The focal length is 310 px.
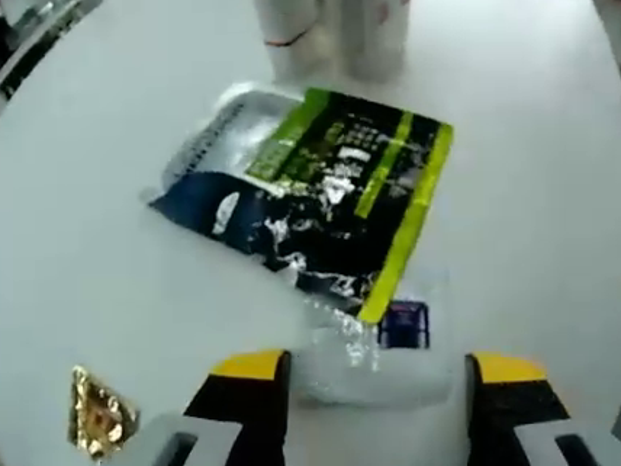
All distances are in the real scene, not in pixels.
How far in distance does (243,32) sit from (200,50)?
44 mm

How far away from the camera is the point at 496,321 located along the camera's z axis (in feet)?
0.388

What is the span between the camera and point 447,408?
109mm

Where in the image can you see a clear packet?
(367, 356)

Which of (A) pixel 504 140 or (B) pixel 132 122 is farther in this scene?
(B) pixel 132 122

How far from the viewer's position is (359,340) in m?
0.129

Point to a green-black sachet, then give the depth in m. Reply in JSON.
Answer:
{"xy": [317, 182], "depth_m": 0.159}

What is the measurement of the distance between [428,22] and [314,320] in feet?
0.850

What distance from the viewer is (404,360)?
12.1cm

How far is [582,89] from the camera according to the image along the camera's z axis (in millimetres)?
159

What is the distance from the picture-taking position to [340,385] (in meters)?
0.123

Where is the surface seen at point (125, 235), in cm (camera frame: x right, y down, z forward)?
(-12.3, 0.4, 17.7)

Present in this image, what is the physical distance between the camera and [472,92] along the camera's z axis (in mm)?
172

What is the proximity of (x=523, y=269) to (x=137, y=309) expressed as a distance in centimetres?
20.9

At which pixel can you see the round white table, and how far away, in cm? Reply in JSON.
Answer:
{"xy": [541, 160], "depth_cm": 14.3}

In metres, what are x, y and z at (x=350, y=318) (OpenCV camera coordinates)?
(0.017, 0.038, 0.132)

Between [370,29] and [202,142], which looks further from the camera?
[202,142]

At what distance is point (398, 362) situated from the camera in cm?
12.2

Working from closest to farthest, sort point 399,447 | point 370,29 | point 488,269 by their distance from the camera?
point 399,447 → point 488,269 → point 370,29

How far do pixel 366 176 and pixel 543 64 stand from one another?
198 millimetres
